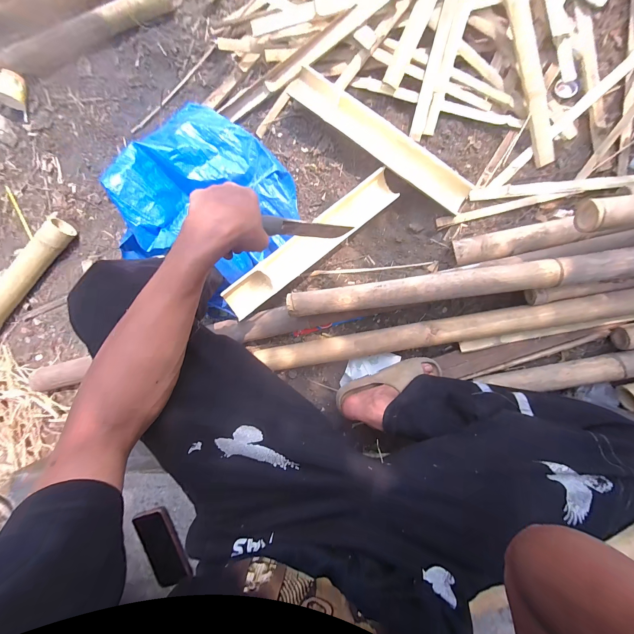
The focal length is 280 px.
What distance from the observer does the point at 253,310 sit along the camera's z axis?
716 millimetres

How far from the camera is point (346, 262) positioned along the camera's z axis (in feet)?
2.526

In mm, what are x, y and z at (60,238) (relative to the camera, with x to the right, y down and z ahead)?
(-741, -227, 811)

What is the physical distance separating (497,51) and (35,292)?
1.425 meters

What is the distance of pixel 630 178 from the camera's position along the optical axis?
2.179 feet

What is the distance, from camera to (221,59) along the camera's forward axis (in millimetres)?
764

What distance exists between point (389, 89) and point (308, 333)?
2.122ft

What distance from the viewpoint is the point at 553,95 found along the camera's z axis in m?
0.691

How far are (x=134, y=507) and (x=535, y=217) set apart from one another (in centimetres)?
113.5

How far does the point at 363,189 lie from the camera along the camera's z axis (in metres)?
0.723

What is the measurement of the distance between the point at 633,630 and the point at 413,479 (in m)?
0.272

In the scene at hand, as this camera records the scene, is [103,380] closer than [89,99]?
Yes

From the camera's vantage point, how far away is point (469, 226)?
727mm

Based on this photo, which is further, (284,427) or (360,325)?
(360,325)

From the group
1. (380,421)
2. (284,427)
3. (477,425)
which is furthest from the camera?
(380,421)

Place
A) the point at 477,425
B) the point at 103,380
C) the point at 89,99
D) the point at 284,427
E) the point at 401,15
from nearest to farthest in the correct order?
the point at 103,380
the point at 284,427
the point at 477,425
the point at 401,15
the point at 89,99

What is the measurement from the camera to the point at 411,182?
2.372 feet

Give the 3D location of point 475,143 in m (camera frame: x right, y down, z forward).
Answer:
(0.407, -0.446, 0.722)

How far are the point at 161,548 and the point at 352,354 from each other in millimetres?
563

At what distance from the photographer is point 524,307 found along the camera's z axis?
66.3cm

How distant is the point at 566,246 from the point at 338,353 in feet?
1.914

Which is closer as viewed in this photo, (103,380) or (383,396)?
(103,380)

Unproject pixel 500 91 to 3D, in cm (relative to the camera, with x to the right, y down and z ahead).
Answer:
(44.7, -54.9, 68.2)
